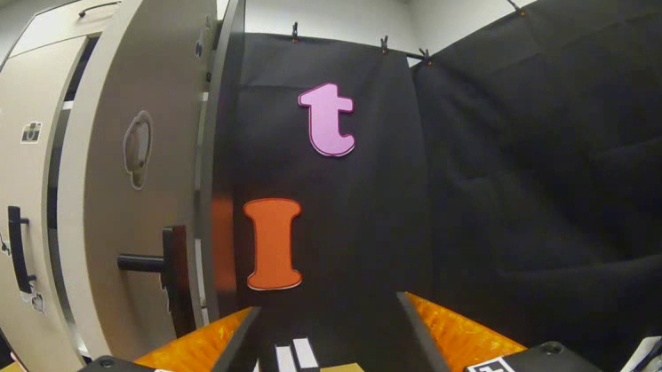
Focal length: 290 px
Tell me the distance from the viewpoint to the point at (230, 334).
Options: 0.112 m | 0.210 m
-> 0.112 m
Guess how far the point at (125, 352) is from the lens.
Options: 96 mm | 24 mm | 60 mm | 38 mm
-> 96 mm
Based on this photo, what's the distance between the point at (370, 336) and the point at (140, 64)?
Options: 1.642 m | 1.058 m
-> 1.058 m
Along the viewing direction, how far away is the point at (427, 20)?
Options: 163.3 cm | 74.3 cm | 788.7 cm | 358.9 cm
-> 163.3 cm
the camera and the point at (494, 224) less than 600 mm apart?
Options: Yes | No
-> No
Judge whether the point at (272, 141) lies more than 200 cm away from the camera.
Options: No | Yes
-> No
